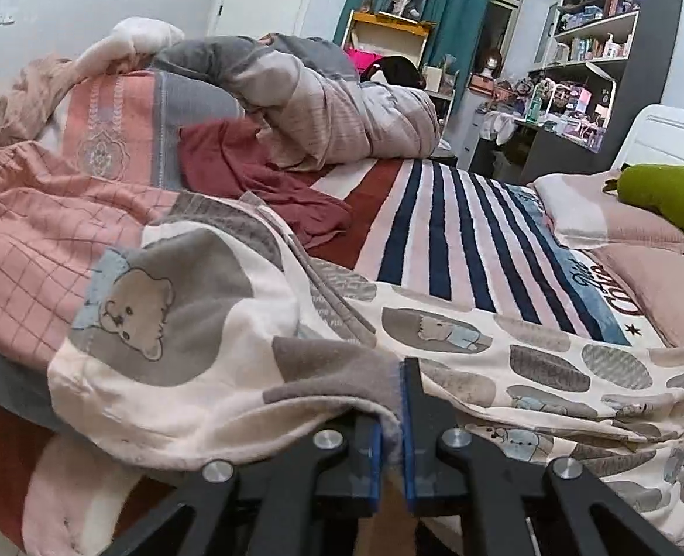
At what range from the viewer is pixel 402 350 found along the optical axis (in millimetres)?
341

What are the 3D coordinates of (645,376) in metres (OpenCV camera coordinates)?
(0.416, 0.141, 0.354)

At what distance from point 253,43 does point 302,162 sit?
11.49 inches

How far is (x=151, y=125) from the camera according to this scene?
0.469m

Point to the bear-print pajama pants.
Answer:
[206,349]

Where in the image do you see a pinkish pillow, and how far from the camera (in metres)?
(644, 232), 0.686 metres

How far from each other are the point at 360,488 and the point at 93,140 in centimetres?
57.7

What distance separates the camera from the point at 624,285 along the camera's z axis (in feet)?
2.000

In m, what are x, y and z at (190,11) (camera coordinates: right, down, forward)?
(-1.434, -2.302, 2.319)

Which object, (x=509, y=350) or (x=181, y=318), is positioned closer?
(x=181, y=318)

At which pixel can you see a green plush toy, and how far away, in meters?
(673,197), 0.644 meters

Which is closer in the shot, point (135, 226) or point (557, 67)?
point (135, 226)

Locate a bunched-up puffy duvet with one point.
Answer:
(334, 115)

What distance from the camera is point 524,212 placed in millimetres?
962

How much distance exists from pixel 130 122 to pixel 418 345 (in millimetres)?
522

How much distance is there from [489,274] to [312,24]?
300.2 cm

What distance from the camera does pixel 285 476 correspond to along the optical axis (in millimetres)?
65

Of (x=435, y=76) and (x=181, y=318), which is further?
(x=435, y=76)

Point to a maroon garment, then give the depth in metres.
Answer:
(264,174), 0.569 metres

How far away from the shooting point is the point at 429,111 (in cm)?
108.4

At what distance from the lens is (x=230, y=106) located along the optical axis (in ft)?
1.921

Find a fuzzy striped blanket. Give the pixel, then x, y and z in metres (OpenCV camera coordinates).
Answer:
(452, 232), at (0.218, -0.091, 0.689)

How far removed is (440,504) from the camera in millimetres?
60
